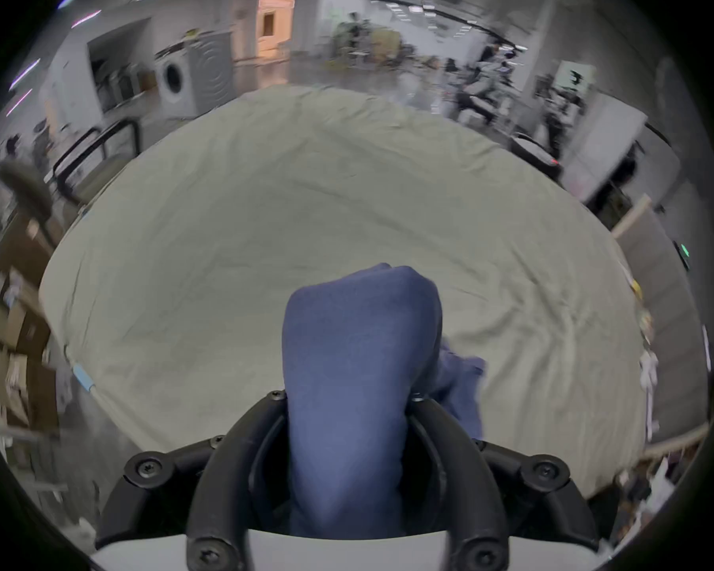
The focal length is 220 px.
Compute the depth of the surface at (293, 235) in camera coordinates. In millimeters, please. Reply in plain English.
Seen from the camera, the surface at (293, 235) lies at a depth of 269 mm.
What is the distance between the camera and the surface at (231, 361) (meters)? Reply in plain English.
In camera coordinates, the surface at (231, 361) has a depth of 0.189 m.
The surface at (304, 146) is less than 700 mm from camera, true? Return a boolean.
True
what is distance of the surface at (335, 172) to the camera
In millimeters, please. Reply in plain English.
Relative to the camera, the surface at (335, 172) sits at a depth of 341 mm.
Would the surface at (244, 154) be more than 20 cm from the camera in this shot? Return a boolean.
True
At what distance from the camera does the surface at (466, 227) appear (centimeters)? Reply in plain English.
The distance between the lens and the surface at (466, 227) is 32.5 cm.
